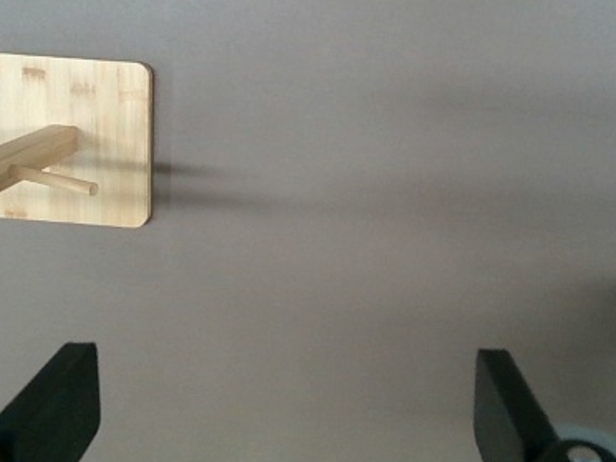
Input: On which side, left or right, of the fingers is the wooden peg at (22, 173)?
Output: In the photo, the wooden peg at (22, 173) is found to the left of the gripper.
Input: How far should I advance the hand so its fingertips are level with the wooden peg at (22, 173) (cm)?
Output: For the fingertips to be even with the wooden peg at (22, 173), the arm must advance 31.1 centimeters.
